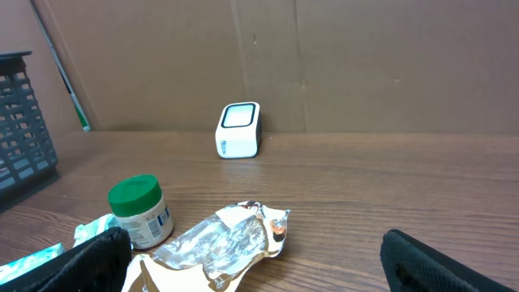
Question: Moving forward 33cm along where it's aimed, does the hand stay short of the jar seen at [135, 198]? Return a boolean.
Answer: false

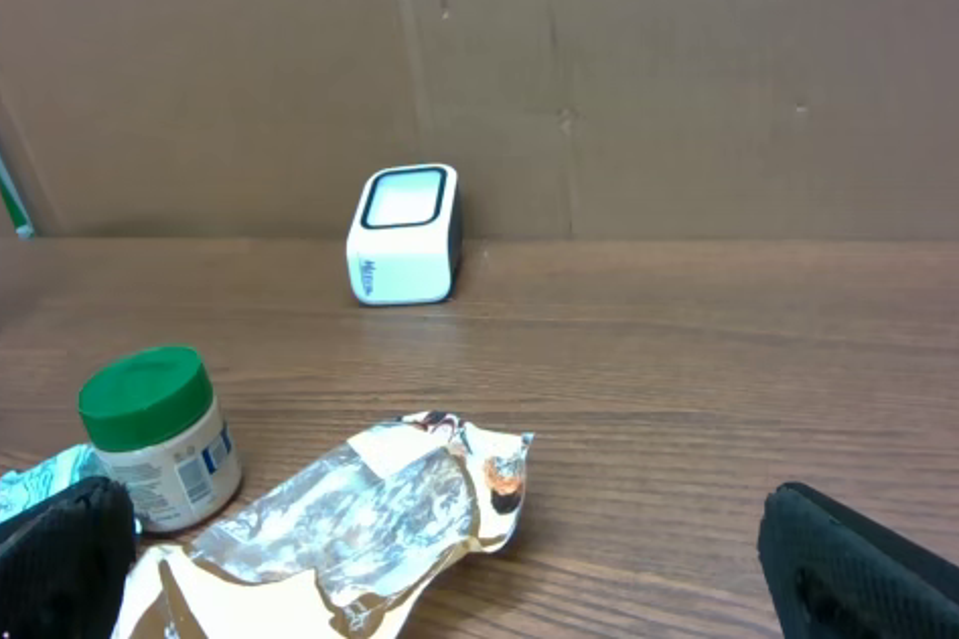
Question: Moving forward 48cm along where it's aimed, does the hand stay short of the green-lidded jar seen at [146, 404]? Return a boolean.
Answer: false

